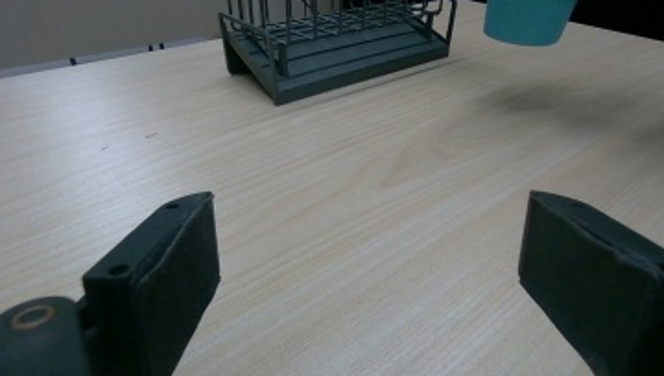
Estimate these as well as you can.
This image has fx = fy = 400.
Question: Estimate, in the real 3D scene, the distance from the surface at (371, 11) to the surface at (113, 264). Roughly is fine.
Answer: 466 mm.

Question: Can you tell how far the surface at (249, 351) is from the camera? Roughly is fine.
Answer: 165 mm.

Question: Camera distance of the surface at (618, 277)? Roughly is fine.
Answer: 69 mm.

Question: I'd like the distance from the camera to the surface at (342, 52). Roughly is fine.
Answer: 401 mm.

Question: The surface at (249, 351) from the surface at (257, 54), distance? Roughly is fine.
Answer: 282 mm.

